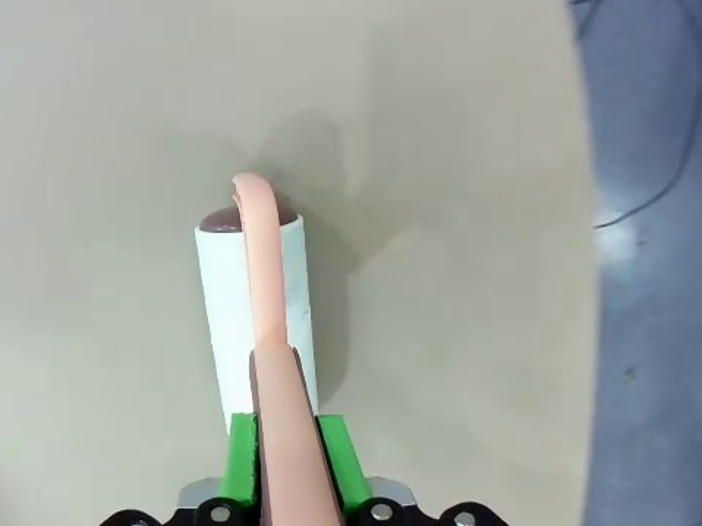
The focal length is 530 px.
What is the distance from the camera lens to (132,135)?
0.790 feet

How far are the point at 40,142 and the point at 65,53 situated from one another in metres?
0.051

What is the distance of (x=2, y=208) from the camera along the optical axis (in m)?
0.262

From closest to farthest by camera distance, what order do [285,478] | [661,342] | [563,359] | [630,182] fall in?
[285,478] < [563,359] < [630,182] < [661,342]

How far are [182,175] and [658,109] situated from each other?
114.1cm

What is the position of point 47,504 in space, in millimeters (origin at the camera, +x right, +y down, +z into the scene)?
(-231, 183, 330)

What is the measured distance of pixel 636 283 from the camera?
1.152 meters

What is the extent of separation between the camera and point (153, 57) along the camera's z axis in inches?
9.00

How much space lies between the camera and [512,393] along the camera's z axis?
10.01 inches

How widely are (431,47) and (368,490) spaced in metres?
0.177

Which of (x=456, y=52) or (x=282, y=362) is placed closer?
(x=282, y=362)

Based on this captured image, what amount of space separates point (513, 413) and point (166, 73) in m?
0.239

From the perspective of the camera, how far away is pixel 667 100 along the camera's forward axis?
101.3 centimetres

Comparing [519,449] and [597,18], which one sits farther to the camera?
[597,18]

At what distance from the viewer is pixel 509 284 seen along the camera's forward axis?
23.9cm

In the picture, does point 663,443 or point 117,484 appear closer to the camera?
point 117,484

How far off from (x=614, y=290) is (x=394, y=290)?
110.6cm

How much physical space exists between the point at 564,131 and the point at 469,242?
0.066 m

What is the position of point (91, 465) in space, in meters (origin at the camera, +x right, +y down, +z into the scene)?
(-0.173, 0.134, 0.308)

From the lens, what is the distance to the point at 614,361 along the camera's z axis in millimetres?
1217

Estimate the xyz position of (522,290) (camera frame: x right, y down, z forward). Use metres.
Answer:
(0.080, 0.012, 0.239)

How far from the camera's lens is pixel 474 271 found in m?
0.239

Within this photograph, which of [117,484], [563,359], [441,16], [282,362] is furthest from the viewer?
[117,484]
